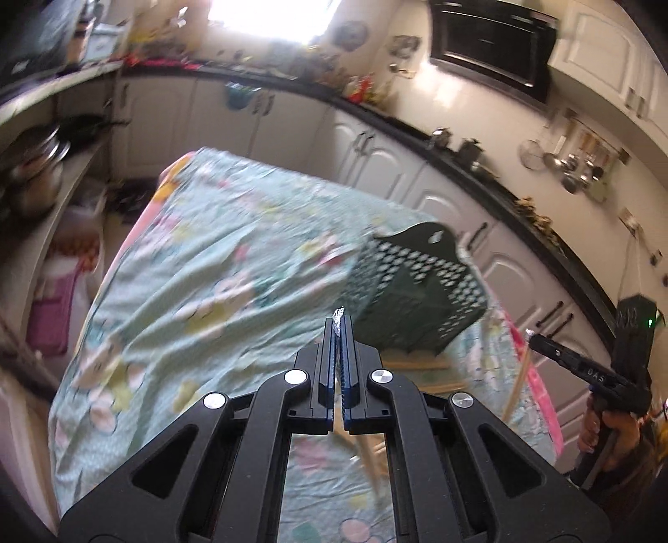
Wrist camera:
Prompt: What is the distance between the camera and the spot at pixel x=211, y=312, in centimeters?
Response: 26.5 cm.

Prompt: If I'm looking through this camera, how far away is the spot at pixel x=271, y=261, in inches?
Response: 14.6 in.

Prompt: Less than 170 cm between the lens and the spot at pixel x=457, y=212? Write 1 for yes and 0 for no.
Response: 1

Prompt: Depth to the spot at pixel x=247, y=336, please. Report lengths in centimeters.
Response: 26.7 cm.

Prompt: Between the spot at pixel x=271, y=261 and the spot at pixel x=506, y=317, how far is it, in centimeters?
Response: 54.0 cm.

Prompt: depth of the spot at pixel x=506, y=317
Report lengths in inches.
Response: 20.0 in.

